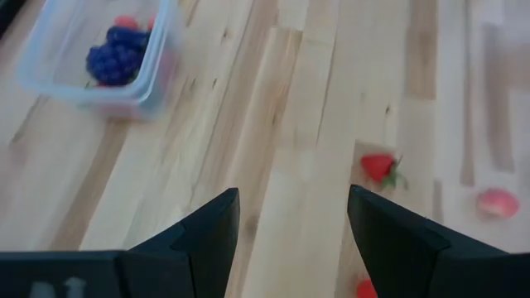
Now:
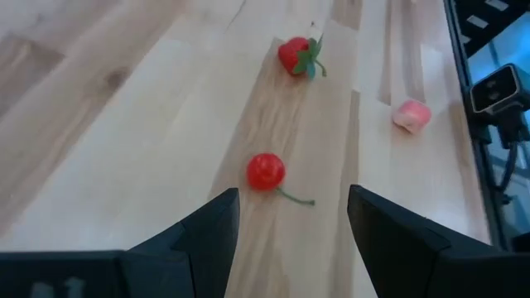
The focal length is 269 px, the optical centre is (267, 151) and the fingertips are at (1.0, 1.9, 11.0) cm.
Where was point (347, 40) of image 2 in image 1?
[423, 118]
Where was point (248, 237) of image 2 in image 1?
out of view
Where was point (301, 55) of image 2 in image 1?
[385, 177]
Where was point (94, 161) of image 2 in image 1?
out of view
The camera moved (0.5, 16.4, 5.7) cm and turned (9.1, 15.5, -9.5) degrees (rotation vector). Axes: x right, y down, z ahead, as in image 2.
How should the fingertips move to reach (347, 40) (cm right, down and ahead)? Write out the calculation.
Match in image 1: (423, 118)
Lens distortion: small
Without the rotation = (423, 118) rotated by (-9.1, -15.5, 9.5) degrees = (337, 180)
Parallax in y = 180 - 40 = 140 px
Pixels from centre = 180 - 151 = 29 px
Depth = (focal length * move down - pixels from centre * move ahead) / parallax = (269 * 16.4 - 29 * 5.7) / 140 = (4411.6 - 165.3) / 140 = 4246.3 / 140 = 30.3 cm
Right of the camera ≈ 9.1 cm
Down from the camera ≈ -12.7 cm
From the fingertips = (right, down, depth) - fingertips = (9.1, -12.7, 30.3) - (1.0, 1.9, 11.0) = (8.1, -14.6, 19.3) cm
Between the fingers? no
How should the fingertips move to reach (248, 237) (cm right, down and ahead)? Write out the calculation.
Match in image 1: out of view, so can't triangulate
Depth by eye ≈ 16.9 cm
Right of the camera = (x - centre x) * depth / focal length = (248 - 267) * 16.9 / 269 = -1.2 cm
Down from the camera = (y - centre y) * depth / focal length = (237 - 151) * 16.9 / 269 = 5.4 cm
From the fingertips = (right, down, depth) - fingertips = (-1.2, 5.4, 16.9) - (1.0, 1.9, 11.0) = (-2.2, 3.5, 5.9) cm
Between the fingers? no
